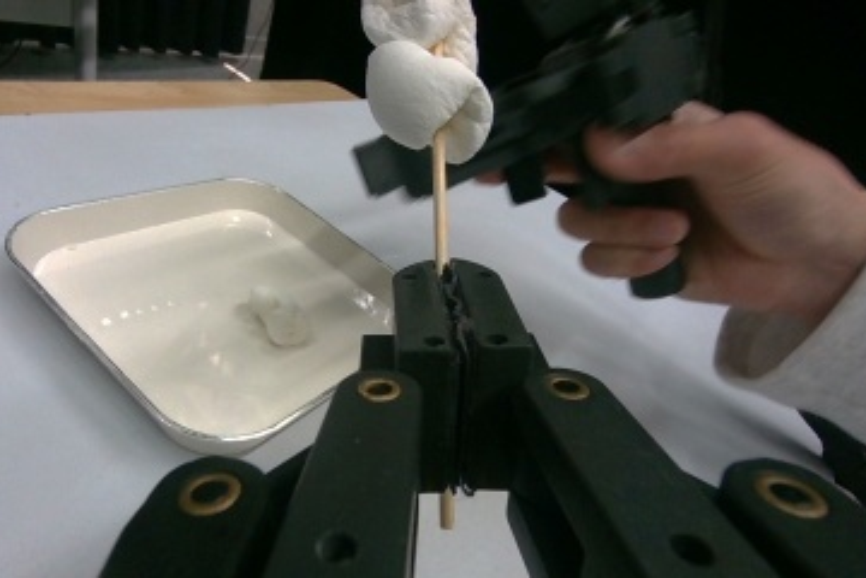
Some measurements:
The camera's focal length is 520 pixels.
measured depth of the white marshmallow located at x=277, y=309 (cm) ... 25
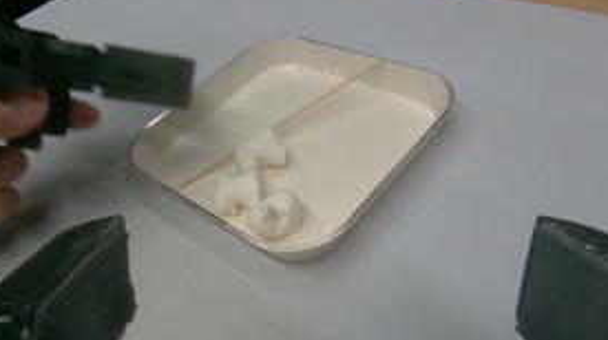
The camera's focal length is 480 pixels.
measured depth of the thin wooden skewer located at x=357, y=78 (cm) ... 31
